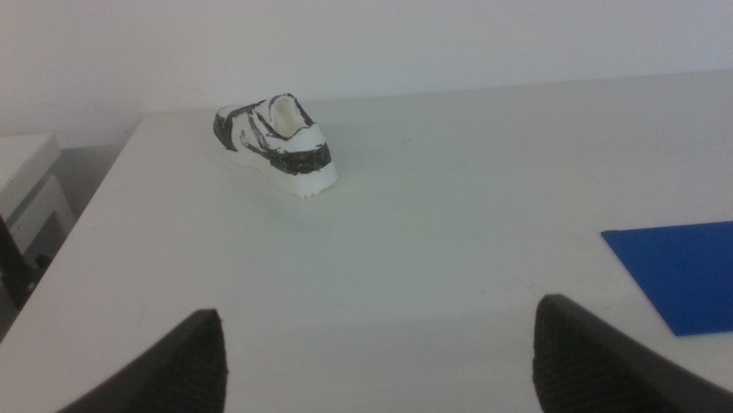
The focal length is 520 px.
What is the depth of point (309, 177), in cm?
44.8
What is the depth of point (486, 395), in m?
0.28
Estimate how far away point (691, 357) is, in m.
0.29
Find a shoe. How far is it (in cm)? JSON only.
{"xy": [268, 133], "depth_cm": 43.4}
